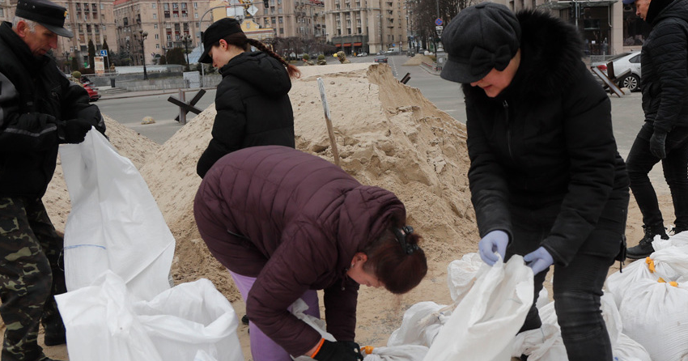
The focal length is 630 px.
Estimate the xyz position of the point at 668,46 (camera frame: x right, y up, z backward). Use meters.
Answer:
(1.94, 0.80, -3.65)

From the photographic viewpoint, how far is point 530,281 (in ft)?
5.99

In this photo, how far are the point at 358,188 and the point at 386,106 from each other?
3955 mm

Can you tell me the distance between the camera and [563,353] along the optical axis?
2.43m

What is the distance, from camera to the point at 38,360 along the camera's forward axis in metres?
3.03

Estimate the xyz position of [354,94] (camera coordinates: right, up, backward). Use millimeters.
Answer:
(92, 761, -5595)

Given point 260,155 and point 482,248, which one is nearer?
point 482,248

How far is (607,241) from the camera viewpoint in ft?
6.60

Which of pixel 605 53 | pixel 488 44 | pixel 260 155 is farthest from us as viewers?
pixel 605 53

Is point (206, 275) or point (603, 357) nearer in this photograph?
point (603, 357)

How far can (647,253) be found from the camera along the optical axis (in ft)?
12.9

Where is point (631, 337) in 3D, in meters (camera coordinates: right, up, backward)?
(1.26, -0.69, -2.70)

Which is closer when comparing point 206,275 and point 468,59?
point 468,59

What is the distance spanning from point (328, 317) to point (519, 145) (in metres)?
0.98

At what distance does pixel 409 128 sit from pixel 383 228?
3830 millimetres

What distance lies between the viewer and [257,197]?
2111 mm

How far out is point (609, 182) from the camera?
192 cm

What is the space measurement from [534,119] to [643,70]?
248 cm

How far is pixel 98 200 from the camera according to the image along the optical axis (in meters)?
3.04

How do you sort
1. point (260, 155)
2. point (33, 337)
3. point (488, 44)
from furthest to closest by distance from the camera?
point (33, 337) > point (260, 155) > point (488, 44)

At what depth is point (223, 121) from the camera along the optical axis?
10.6 feet

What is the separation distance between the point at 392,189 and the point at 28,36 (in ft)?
8.38

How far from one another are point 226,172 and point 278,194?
0.32 m
